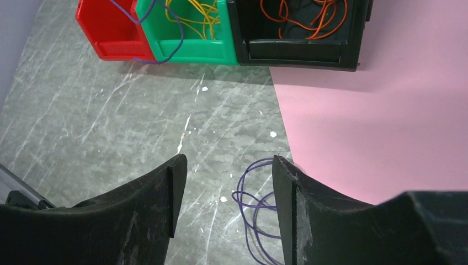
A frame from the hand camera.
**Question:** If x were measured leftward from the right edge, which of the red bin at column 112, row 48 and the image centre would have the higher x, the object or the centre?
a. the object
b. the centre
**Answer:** a

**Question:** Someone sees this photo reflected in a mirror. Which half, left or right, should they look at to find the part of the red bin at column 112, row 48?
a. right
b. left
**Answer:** a

